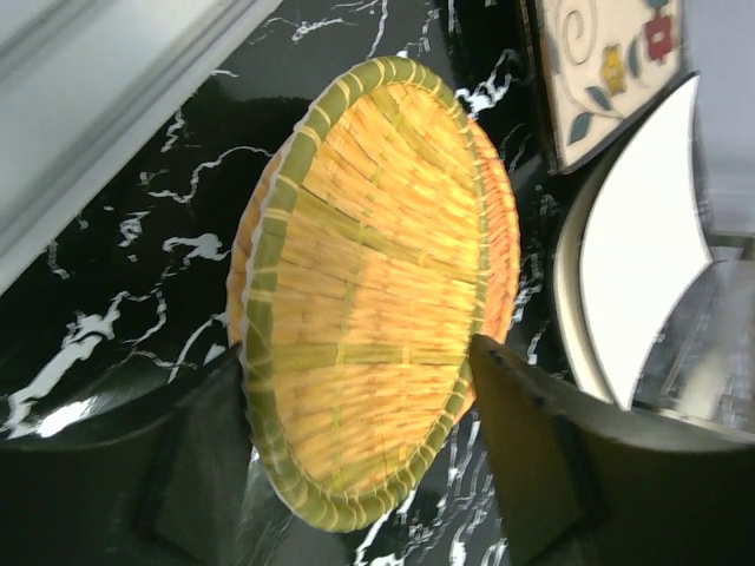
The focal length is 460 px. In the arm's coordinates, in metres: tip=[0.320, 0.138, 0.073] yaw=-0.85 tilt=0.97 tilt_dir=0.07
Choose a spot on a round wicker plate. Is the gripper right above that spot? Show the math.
Round wicker plate: at (375, 254)
Where the gripper would land: (324, 331)
Gap right in the image ≈ 0.031 m
Gap up in the image ≈ 0.026 m
Image right, in the arm's axes = (cos(yaw), sin(yaw)) = (cos(-0.85), sin(-0.85)) = (0.660, -0.751)
Image up, in the arm's axes = (-sin(yaw), cos(yaw)) = (0.751, 0.660)
Move = gap right × image right + gap up × image up = 0.031 × (0.660, -0.751) + 0.026 × (0.751, 0.660) = (0.040, -0.006) m
Goal = tip + move = (0.320, 0.138) + (0.040, -0.006) = (0.360, 0.132) m
Distance to move = √(0.040² + (-0.006)²) = 0.040 m
Lined up (within 0.02 m)? 0.040 ≥ 0.02, so no
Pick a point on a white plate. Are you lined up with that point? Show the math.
White plate: at (643, 247)
Where the gripper would land: (324, 331)
Gap right in the image ≈ 0.329 m
Gap up in the image ≈ 0.020 m
Image right, in the arm's axes = (cos(yaw), sin(yaw)) = (cos(-0.85), sin(-0.85)) = (0.660, -0.751)
Image up, in the arm's axes = (-sin(yaw), cos(yaw)) = (0.751, 0.660)
Move = gap right × image right + gap up × image up = 0.329 × (0.660, -0.751) + 0.020 × (0.751, 0.660) = (0.232, -0.234) m
Goal = tip + move = (0.320, 0.138) + (0.232, -0.234) = (0.552, -0.096) m
Distance to move = √(0.232² + (-0.234)²) = 0.330 m
Lined up (within 0.02 m)? 0.330 ≥ 0.02, so no
